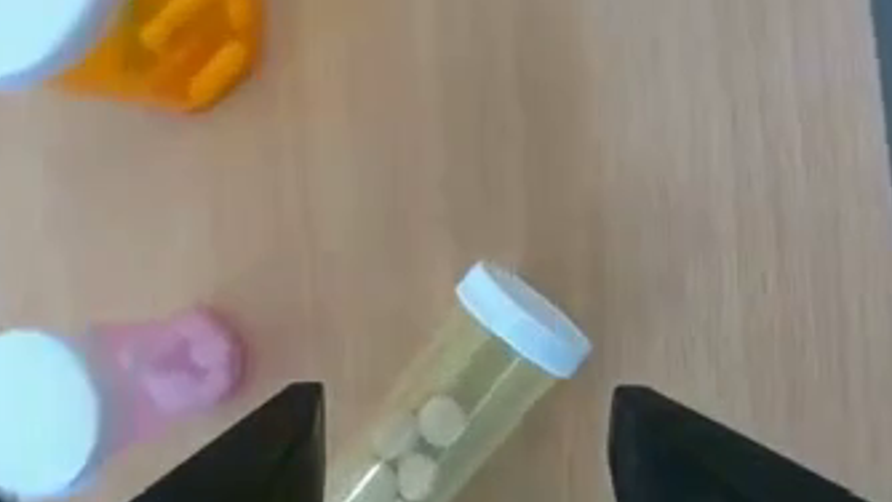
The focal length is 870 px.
In the picture, is moving to the pink bottle seen at (89, 391) from the centre a move towards or away from the right edge?
away from
If someone behind the camera can't find the toppled yellow-green bottle seen at (447, 420), should I say check to the right or left of the pink bottle seen at (89, 391)?
right
